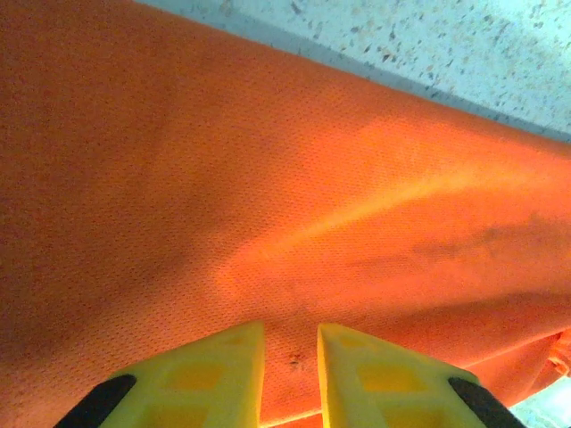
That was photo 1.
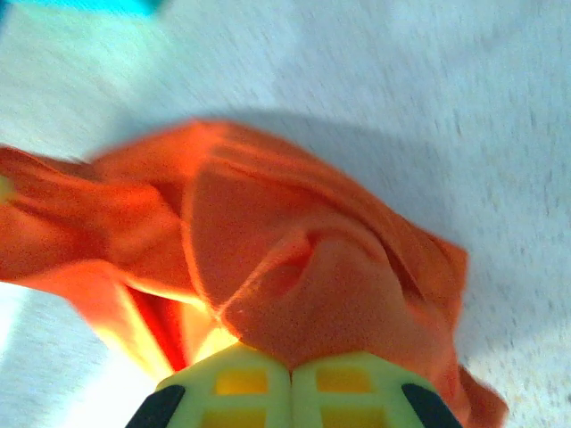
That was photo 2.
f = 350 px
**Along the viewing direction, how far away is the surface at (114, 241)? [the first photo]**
The depth is 9.2 cm.

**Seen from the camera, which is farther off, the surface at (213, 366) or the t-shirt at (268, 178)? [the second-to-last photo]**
The t-shirt at (268, 178) is farther.

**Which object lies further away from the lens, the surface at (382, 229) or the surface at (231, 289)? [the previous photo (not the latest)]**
The surface at (382, 229), it's more distant.

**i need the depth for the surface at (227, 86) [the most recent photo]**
I'd estimate 32.6 cm.

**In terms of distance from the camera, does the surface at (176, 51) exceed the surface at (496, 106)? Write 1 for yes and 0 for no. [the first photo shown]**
0

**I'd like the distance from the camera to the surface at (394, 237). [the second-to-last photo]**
14.4 cm or so.

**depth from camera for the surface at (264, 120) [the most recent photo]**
That's 30.5 cm.

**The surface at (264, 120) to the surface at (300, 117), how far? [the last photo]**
The distance is about 3.3 cm.

